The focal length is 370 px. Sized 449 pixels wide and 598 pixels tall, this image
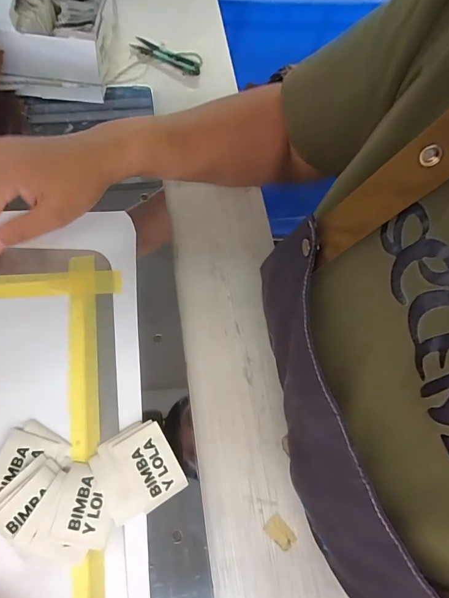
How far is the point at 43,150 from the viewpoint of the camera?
0.282 m

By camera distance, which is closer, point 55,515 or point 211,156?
point 55,515

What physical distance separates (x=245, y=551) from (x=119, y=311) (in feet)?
0.749

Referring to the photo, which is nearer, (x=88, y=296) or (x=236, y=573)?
(x=236, y=573)

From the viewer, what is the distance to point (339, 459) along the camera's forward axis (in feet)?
0.689

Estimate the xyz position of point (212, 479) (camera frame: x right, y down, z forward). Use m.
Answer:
(-0.012, 0.157, 0.313)

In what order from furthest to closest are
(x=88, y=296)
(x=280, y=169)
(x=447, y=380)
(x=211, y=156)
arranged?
(x=280, y=169) > (x=211, y=156) > (x=88, y=296) > (x=447, y=380)

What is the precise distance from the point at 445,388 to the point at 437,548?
76mm

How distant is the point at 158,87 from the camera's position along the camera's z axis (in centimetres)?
48.8

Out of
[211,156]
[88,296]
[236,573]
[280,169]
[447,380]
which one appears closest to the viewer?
[447,380]

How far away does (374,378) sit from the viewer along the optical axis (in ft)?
0.748

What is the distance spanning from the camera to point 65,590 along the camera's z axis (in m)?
0.245

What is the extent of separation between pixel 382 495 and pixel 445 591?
46 mm

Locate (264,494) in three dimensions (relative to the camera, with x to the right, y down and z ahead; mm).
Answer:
(32, 168, 316)

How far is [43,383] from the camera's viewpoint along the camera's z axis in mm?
301

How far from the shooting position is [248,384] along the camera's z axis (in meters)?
0.353

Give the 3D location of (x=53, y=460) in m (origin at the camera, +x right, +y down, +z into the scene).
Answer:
(-0.135, 0.128, 0.270)

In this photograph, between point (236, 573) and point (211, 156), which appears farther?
point (211, 156)

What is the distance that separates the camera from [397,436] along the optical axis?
0.697 ft

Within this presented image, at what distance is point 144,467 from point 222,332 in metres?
0.148

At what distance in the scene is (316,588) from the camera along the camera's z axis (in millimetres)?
298

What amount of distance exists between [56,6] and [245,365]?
522 mm
